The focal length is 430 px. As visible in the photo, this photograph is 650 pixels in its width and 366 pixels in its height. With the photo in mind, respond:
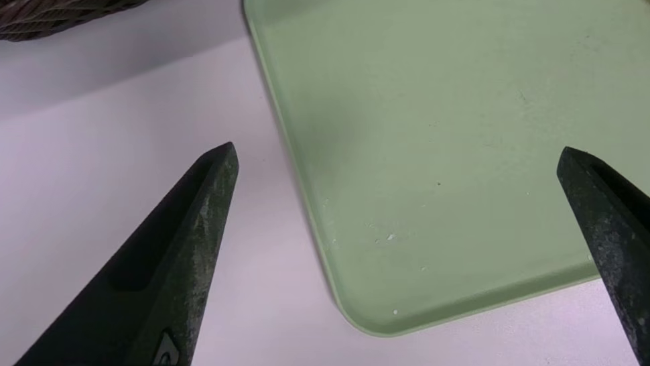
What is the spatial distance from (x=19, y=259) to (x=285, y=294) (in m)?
0.20

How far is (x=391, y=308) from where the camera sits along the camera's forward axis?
0.971ft

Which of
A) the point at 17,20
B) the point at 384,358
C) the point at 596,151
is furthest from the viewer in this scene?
the point at 384,358

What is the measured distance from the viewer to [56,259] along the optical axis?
33.9 centimetres

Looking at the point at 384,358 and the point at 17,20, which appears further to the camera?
the point at 384,358

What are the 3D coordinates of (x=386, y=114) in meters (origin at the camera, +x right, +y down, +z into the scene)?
(0.042, -0.047, 0.292)

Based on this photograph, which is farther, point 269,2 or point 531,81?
point 269,2

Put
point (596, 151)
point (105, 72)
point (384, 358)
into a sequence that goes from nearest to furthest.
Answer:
point (596, 151), point (384, 358), point (105, 72)

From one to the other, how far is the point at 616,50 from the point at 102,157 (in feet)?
1.20

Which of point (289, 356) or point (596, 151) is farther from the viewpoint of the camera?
point (289, 356)

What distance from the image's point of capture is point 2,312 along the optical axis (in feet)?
1.14

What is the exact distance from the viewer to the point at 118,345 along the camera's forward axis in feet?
0.22

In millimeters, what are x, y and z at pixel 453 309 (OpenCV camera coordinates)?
(88, 86, 288)

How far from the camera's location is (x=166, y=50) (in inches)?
12.56

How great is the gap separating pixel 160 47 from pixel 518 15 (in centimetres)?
25.2

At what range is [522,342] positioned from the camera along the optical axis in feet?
0.93

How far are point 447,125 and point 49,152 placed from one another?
0.29 metres

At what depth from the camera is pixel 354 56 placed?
0.29 meters

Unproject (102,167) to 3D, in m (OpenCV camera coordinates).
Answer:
(-0.162, -0.011, 0.331)

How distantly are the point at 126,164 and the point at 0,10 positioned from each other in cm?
12.6

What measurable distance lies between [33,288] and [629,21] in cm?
46.3

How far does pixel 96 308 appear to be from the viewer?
2.91 inches

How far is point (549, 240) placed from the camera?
0.906ft
